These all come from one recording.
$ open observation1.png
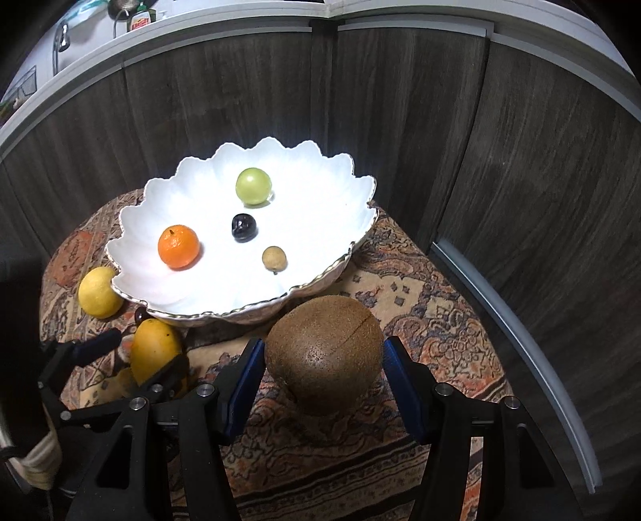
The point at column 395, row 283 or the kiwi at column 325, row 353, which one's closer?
The kiwi at column 325, row 353.

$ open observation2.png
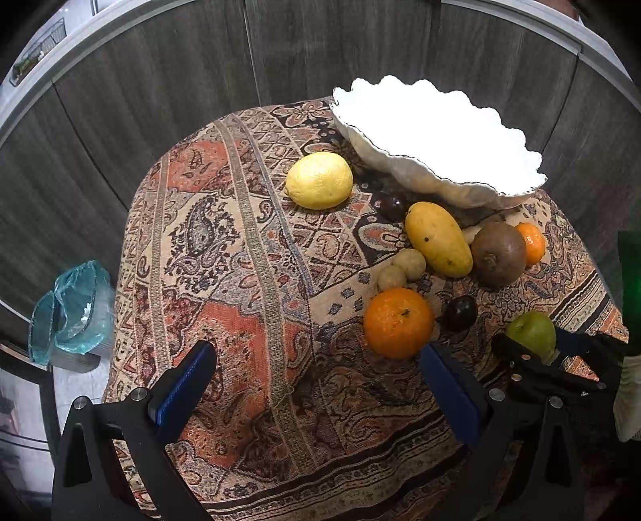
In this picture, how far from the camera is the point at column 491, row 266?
16 centimeters.

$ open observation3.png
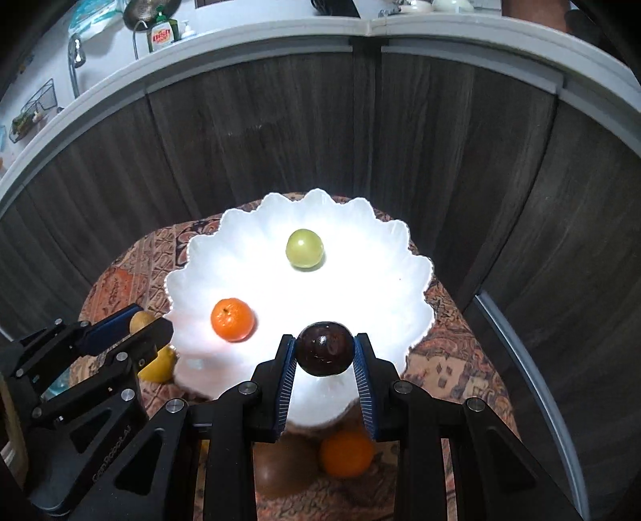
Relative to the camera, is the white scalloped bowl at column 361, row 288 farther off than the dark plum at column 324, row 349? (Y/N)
Y.

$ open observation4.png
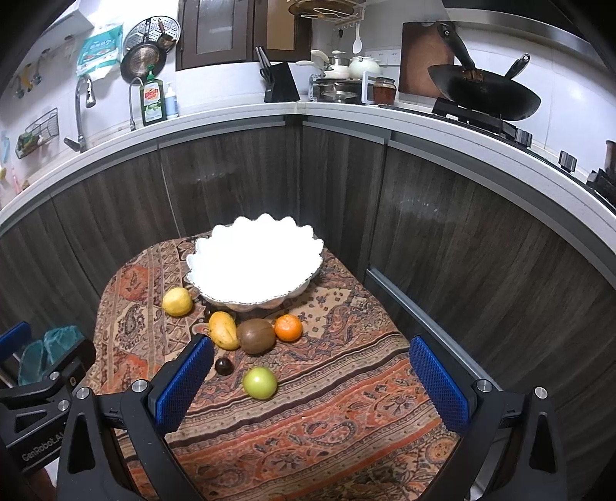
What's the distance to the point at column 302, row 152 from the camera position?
72 centimeters.

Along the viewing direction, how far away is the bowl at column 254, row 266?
53 centimeters.

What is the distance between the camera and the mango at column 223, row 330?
36 centimeters.

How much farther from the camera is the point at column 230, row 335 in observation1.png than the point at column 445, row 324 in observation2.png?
3 centimeters.

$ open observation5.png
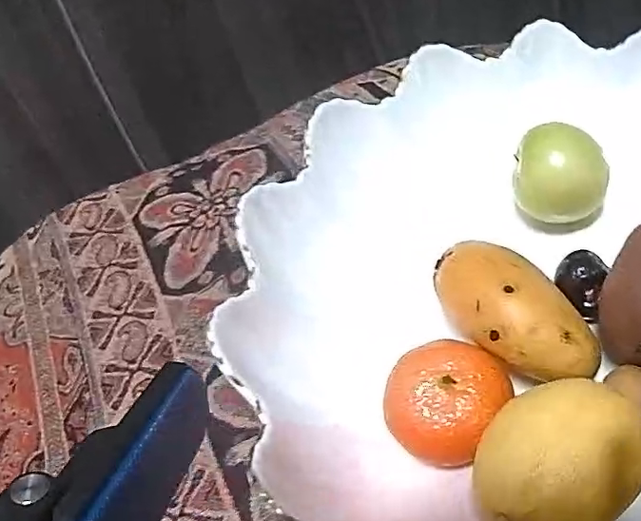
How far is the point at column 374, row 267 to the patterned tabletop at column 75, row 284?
19 centimeters.

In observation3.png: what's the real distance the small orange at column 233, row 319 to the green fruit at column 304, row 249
12 centimeters.

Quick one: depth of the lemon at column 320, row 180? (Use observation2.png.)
20 centimeters.

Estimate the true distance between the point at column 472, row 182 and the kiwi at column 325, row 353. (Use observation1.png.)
30 centimeters.

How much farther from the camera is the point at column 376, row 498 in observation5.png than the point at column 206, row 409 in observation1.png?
12 centimeters.

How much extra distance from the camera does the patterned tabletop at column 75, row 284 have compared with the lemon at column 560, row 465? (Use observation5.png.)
19 centimeters.

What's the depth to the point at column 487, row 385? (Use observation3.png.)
20 centimeters.

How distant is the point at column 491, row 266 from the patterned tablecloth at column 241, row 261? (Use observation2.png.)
21 centimeters.

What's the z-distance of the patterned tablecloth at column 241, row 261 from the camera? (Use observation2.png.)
21 centimeters.

